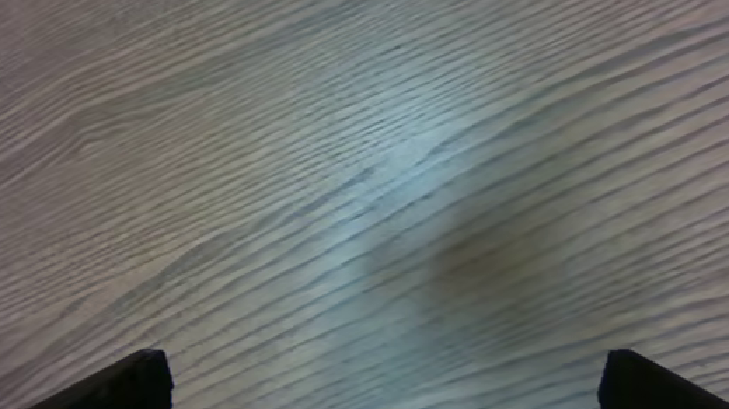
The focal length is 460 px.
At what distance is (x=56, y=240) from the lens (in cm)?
28.1

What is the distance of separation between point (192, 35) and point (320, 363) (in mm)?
200

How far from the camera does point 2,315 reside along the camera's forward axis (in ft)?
0.947

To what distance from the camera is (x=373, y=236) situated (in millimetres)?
248

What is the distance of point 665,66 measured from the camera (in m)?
0.222

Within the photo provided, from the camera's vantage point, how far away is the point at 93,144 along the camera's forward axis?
0.276 metres

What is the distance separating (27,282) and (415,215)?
0.244 m

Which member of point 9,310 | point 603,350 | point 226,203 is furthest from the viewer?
point 9,310

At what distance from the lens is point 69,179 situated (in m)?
0.279

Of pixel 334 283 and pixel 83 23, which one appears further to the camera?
pixel 83 23

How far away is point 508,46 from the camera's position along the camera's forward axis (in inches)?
9.25

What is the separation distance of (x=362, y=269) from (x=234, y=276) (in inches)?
2.93

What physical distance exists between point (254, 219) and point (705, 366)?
24.9 cm

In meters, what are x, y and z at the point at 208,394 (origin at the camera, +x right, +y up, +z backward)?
(-0.091, -0.111, -0.267)

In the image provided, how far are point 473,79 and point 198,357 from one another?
0.221 metres

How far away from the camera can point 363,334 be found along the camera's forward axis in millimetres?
250

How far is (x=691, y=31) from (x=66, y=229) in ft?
1.191

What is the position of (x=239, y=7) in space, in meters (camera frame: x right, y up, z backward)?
(-0.070, 0.111, -0.259)

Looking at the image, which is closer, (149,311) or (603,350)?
(603,350)

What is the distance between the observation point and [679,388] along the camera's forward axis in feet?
0.231

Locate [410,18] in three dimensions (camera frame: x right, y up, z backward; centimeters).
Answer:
(2.5, 9.9, -24.3)

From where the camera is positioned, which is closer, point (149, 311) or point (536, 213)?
point (536, 213)

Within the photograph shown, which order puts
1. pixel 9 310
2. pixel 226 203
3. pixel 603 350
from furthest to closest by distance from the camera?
pixel 9 310
pixel 226 203
pixel 603 350
